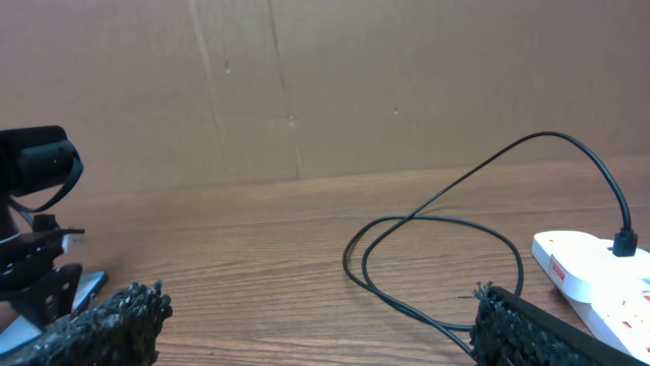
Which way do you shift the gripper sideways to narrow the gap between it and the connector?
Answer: Right.
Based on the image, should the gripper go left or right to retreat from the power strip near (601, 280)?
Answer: Left.
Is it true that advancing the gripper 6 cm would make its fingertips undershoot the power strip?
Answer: Yes.
